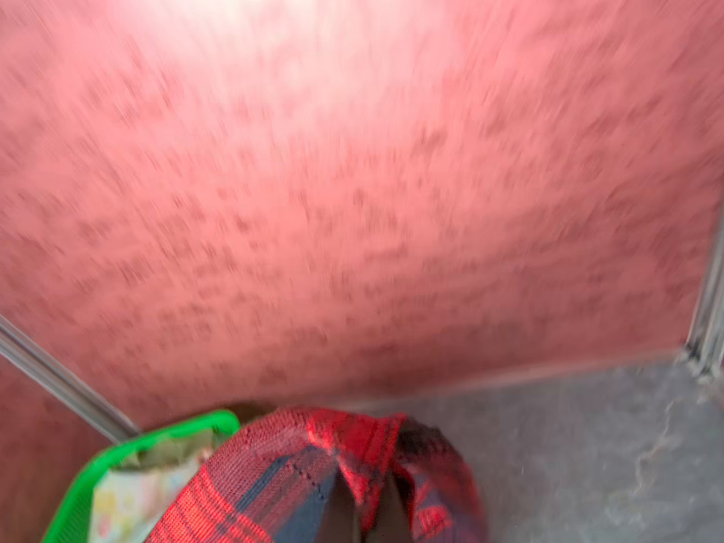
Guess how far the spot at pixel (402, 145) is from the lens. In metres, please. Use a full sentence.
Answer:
Along the camera's viewing axis, the spot at pixel (402, 145) is 0.446 m out.
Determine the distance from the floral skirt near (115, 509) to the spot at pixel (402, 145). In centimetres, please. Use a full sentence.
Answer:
As the crow flies, the floral skirt near (115, 509) to the spot at pixel (402, 145) is 81.2 cm.
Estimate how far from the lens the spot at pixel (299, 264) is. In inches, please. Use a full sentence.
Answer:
The range from the camera to the spot at pixel (299, 264) is 22.1 in.
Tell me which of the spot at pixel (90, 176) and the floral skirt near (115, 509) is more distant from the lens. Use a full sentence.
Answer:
Between the floral skirt near (115, 509) and the spot at pixel (90, 176), the one that lies farther from the camera is the floral skirt near (115, 509).
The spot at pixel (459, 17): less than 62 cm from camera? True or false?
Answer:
true
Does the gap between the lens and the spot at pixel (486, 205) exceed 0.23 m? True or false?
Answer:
true
